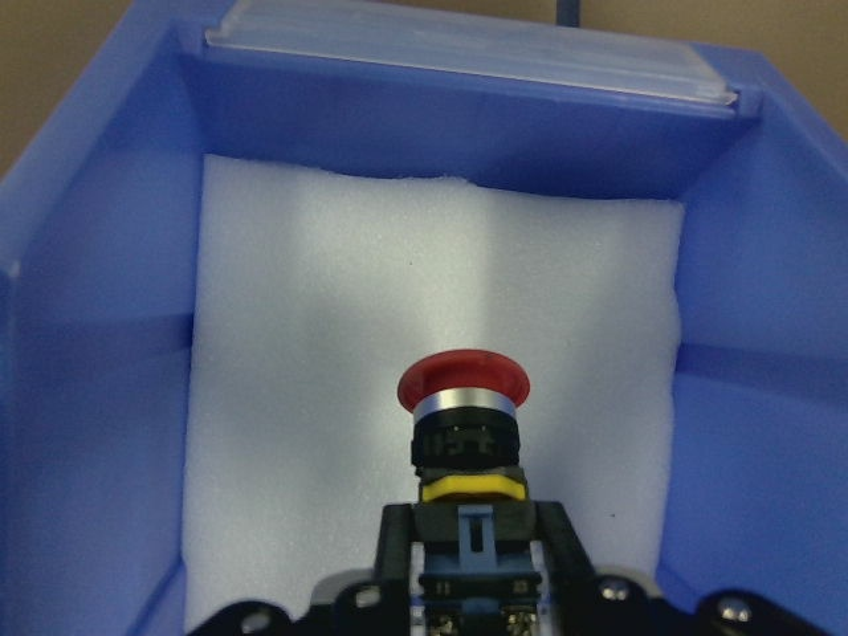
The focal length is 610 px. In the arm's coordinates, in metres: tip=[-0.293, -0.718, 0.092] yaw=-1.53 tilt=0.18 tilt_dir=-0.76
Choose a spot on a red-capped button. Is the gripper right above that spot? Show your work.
Red-capped button: at (460, 367)
Going straight down, the gripper lands at: (473, 544)
Error right in the image ≈ -0.003 m
Error up in the image ≈ 0.045 m
Image right, in the arm's axes = (cos(yaw), sin(yaw)) = (cos(-1.53), sin(-1.53)) = (0.041, -0.999)
Image up, in the arm's axes = (-sin(yaw), cos(yaw)) = (0.999, 0.041)
Move = error right · image right + error up · image up = -0.003 · (0.041, -0.999) + 0.045 · (0.999, 0.041) = (0.045, 0.005) m
Goal = tip + move = (-0.293, -0.718) + (0.045, 0.005) = (-0.248, -0.713) m
Distance to move = √(0.045² + 0.005²) = 0.045 m
Lined up (within 0.02 m)? 0.045 ≥ 0.02, so no
